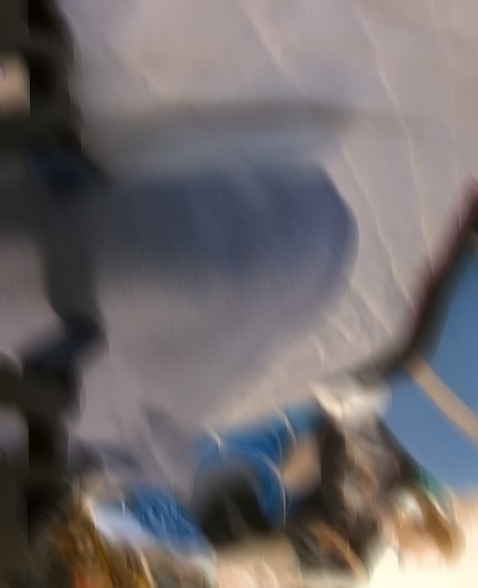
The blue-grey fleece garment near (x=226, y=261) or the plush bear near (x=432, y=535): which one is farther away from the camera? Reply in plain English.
The plush bear is the more distant one.
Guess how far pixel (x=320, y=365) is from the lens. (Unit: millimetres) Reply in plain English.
Estimated at 475 millimeters.
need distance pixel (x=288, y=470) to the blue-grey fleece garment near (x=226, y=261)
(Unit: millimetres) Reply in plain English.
Somewhere around 638 millimeters.
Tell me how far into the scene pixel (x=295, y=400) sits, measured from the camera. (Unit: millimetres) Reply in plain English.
The camera is 568 millimeters from pixel (x=295, y=400).
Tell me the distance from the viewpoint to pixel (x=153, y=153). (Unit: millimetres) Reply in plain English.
Looks like 142 millimeters.
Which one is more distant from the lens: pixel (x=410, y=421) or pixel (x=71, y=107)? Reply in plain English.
Pixel (x=410, y=421), it's more distant.
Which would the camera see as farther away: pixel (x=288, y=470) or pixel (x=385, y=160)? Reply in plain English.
pixel (x=288, y=470)
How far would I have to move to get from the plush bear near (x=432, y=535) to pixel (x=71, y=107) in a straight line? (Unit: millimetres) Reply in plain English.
It's about 1183 millimeters.
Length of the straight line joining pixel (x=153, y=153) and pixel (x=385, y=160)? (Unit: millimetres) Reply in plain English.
Best guess: 150 millimeters.
